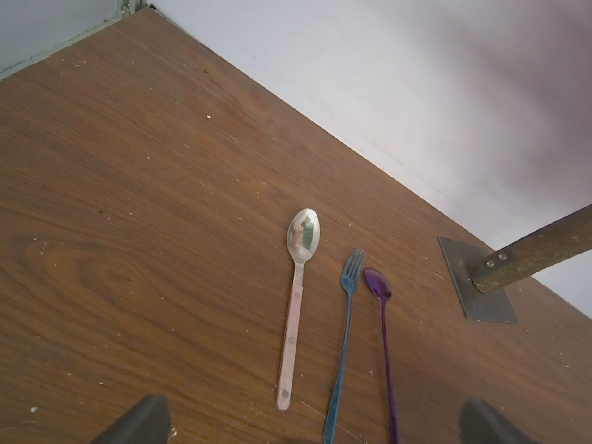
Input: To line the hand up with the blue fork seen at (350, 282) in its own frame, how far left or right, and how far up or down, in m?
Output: It's 0.053 metres right and 0.148 metres down.
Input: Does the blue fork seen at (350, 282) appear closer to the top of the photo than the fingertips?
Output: Yes.
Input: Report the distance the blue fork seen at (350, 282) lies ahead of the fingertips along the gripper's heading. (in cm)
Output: Roughly 26.6 centimetres.
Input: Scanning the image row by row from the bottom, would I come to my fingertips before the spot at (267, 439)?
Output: No.
